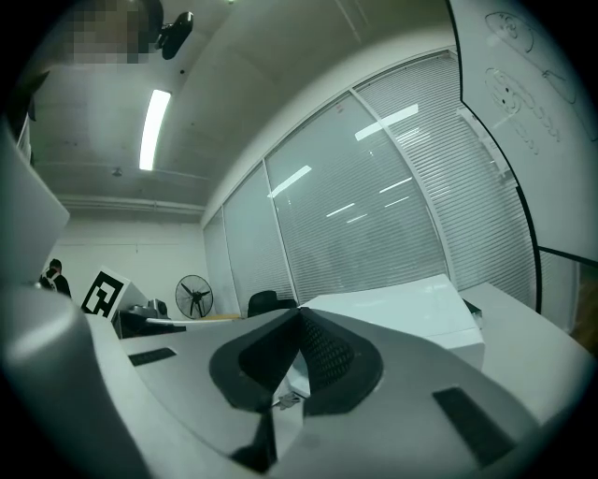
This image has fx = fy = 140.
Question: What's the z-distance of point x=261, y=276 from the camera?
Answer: 143.2 cm or so.

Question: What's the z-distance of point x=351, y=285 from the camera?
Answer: 87.8 cm or so.

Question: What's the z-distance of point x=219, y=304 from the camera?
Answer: 219.9 cm or so.

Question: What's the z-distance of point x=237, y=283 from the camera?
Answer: 174.6 cm or so.

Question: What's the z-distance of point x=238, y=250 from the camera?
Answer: 170.6 cm or so.

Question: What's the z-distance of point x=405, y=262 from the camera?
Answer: 68.4 cm or so.

